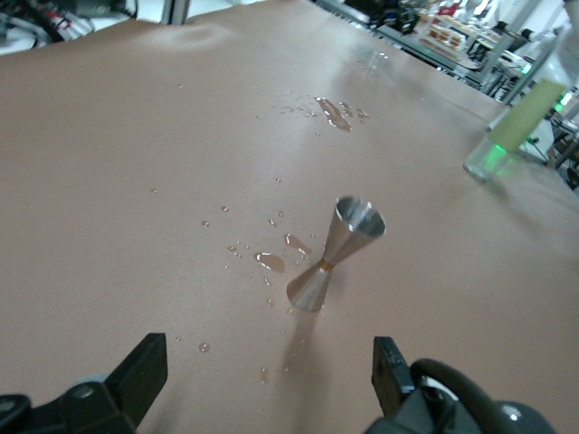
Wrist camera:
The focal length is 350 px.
In the photo, does the metal hourglass-shaped jigger at (x=335, y=254) appear to the left of the hand? Write 1 for yes and 0 for no.
=> 0
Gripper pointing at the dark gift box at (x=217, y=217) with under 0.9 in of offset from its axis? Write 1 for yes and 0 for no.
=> not visible
